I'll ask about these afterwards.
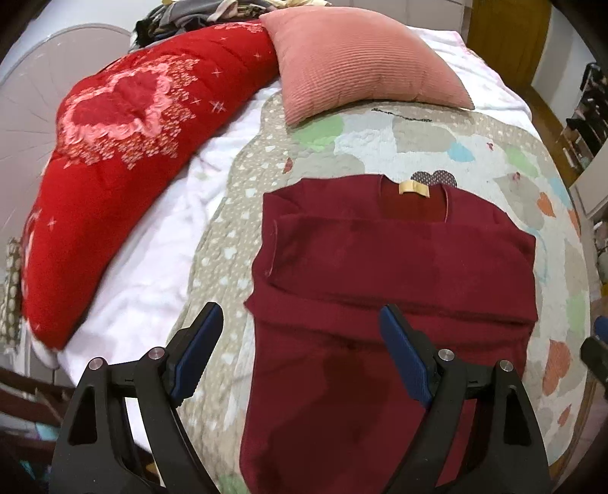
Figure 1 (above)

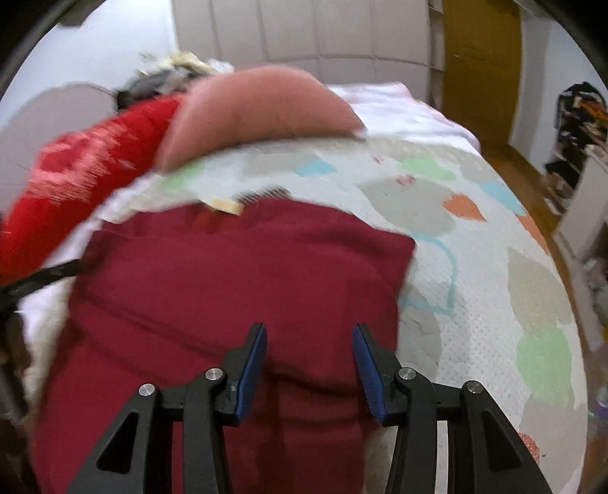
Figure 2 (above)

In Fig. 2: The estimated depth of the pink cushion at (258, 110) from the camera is 350 millimeters.
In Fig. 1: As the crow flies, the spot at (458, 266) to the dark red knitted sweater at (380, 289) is 105 millimeters.
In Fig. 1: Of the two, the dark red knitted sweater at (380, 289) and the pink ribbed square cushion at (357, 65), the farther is the pink ribbed square cushion.
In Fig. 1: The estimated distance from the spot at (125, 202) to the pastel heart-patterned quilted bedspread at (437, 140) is 536 millimeters.
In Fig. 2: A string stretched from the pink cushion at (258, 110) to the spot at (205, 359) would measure 410 millimeters.
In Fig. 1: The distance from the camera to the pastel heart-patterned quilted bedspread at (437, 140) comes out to 334 millimeters.
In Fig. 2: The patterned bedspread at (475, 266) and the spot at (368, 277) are 117 millimeters apart.
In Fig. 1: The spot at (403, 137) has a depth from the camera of 344 millimeters.
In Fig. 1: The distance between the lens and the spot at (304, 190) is 302 millimeters.
